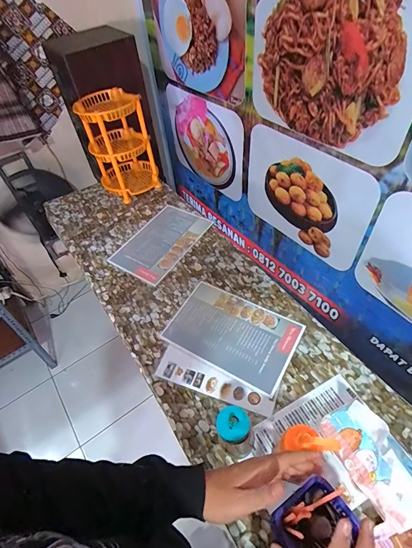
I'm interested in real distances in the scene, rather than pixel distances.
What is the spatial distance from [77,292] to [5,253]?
44.2 cm

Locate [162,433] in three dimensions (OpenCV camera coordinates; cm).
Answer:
(-20.7, 75.5, 150.8)

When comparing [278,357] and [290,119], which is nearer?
[278,357]

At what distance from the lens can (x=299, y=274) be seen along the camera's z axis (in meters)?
1.456

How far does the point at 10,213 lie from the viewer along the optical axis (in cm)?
150.3

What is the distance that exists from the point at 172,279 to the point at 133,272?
140mm

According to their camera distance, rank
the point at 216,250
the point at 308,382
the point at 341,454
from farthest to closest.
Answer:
the point at 216,250, the point at 308,382, the point at 341,454

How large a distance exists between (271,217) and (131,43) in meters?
0.887

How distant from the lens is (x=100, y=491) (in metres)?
0.400

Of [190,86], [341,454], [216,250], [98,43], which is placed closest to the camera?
[341,454]

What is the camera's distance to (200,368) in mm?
795

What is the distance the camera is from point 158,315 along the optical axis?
90.7cm

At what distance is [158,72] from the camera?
160.4cm

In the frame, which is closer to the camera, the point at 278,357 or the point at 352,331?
the point at 278,357

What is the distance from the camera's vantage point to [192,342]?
0.840m

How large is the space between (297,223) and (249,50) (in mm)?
641

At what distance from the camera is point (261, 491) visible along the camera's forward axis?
37.6 centimetres

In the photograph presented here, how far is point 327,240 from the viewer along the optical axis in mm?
1221

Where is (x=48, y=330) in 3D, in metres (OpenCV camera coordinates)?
(-0.901, 0.327, 1.826)

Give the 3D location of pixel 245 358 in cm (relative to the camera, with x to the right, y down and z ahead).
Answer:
(10.0, 21.4, 80.2)

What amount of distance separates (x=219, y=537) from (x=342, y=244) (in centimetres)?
117.2

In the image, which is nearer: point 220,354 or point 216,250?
point 220,354

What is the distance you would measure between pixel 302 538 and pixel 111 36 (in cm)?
155.7
